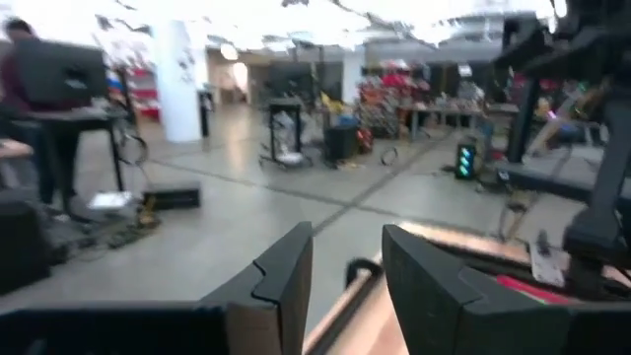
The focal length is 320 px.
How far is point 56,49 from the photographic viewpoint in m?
2.438

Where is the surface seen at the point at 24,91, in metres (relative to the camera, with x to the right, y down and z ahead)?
(-2.101, -0.641, 2.260)

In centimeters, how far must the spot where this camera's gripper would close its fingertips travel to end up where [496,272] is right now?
70.3

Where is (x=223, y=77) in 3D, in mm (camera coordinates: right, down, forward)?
(-1704, -1859, 5724)

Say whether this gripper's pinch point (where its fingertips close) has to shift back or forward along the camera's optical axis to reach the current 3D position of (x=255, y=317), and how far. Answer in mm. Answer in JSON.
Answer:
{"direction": "back", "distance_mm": 64}

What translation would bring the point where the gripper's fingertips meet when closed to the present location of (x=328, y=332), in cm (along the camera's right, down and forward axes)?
(0.7, 22.7, 40.4)

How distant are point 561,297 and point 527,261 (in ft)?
0.304

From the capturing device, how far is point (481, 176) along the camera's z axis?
371.2 cm

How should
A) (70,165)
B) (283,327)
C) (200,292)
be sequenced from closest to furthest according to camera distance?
(283,327), (200,292), (70,165)

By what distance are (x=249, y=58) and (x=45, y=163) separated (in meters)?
3.786

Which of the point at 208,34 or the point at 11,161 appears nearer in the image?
the point at 11,161

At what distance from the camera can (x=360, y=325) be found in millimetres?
550

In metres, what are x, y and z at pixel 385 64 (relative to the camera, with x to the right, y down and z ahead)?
(1.065, -1.823, 4.995)

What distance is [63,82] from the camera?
2.482m

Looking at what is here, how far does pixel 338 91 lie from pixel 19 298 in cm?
447.0

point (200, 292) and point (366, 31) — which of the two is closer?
point (200, 292)

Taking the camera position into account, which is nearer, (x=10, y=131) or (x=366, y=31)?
(x=10, y=131)

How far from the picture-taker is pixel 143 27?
4608 millimetres

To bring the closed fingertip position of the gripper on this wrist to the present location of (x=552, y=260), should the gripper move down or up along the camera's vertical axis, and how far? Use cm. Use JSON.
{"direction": "down", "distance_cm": 14.7}

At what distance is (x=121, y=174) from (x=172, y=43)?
2.622 m

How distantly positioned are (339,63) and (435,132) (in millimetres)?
1917

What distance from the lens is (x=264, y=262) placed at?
0.248 ft

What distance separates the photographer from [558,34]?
0.403 metres

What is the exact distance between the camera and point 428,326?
0.072 meters

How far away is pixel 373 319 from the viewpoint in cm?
56.5

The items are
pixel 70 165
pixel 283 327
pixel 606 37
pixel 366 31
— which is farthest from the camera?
pixel 366 31

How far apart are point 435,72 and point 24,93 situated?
15.458 feet
